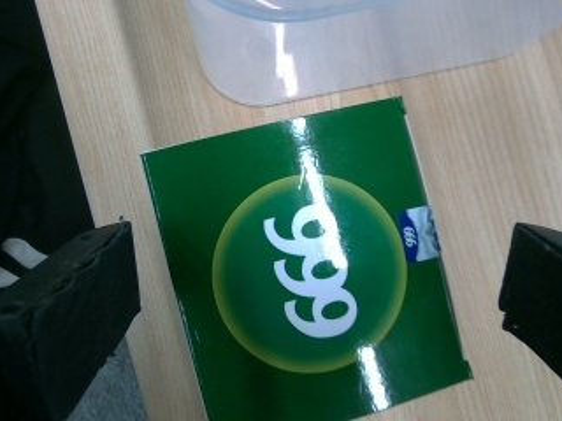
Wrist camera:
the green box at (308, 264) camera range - 4.1 inches
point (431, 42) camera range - 7.5 inches
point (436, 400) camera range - 7.4 inches
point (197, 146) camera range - 4.1 inches
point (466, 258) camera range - 7.6 inches
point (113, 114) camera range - 6.7 inches
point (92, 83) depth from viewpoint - 6.7 inches
